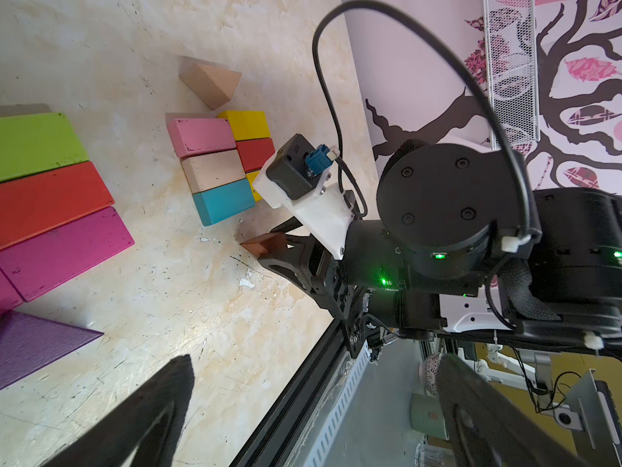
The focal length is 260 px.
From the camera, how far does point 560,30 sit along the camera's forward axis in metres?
0.487

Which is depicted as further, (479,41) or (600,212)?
(479,41)

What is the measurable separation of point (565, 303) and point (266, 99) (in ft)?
1.157

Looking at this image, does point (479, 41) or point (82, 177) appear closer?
point (82, 177)

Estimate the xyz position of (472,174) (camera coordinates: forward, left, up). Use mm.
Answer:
(135, -85, 29)

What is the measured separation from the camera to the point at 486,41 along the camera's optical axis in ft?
1.777

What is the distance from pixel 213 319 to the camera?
0.250m

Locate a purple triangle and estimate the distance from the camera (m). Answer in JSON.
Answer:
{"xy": [16, 355], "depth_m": 0.128}

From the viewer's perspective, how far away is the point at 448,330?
1.262 ft

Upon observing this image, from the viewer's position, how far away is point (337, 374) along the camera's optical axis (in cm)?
41.6

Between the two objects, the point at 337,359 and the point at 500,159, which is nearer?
the point at 500,159

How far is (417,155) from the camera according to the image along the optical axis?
0.150m

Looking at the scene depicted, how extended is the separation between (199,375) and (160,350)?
45 mm

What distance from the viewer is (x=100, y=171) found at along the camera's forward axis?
18.5 cm

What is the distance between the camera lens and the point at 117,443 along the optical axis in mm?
65

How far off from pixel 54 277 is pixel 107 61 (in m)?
0.152

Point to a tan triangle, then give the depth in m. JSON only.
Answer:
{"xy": [212, 82], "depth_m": 0.240}

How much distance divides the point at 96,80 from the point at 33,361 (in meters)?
0.174

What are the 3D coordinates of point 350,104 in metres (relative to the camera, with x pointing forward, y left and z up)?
(0.593, -0.091, 0.280)
